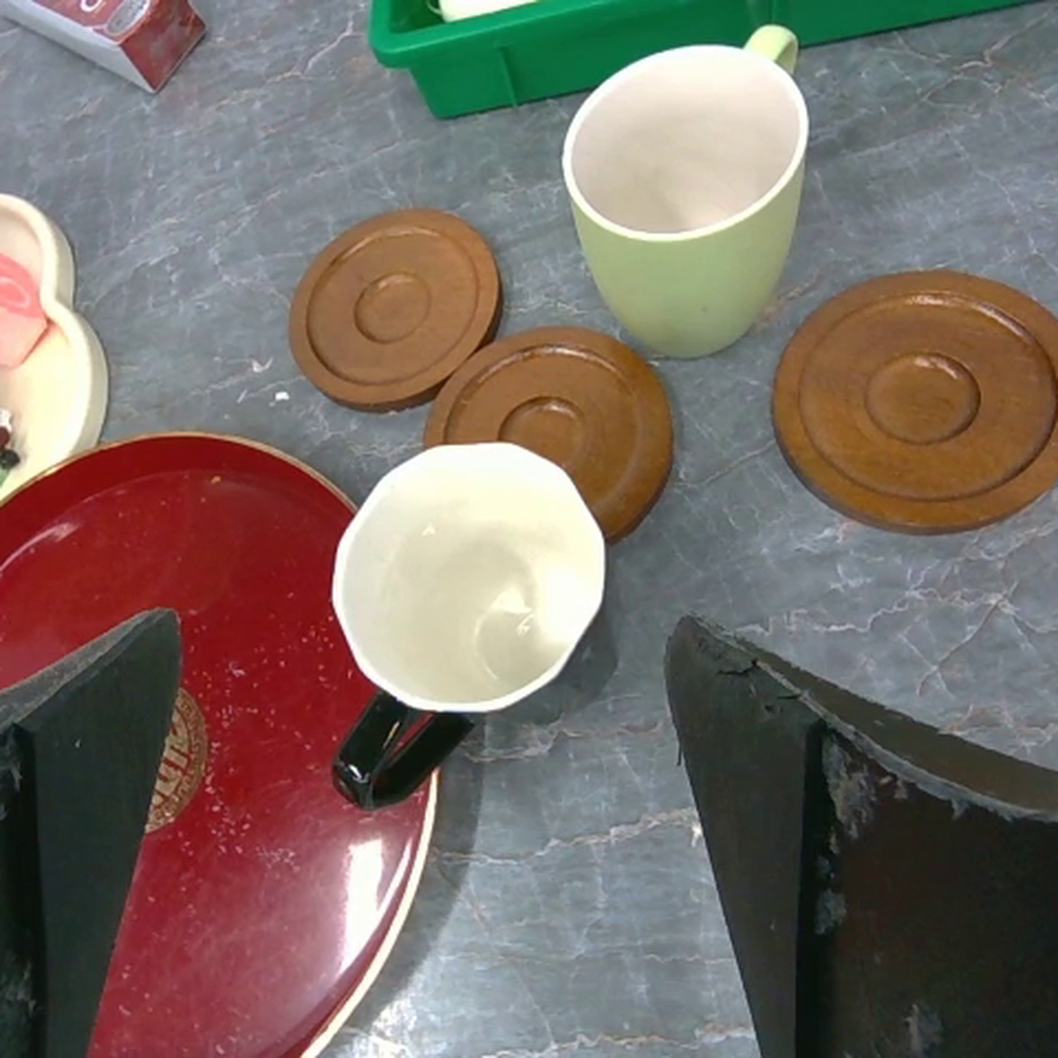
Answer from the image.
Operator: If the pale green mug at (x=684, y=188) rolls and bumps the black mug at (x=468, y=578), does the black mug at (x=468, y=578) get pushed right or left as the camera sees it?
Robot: Left
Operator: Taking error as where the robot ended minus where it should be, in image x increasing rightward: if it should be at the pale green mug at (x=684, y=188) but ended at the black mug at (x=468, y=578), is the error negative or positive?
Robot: Negative
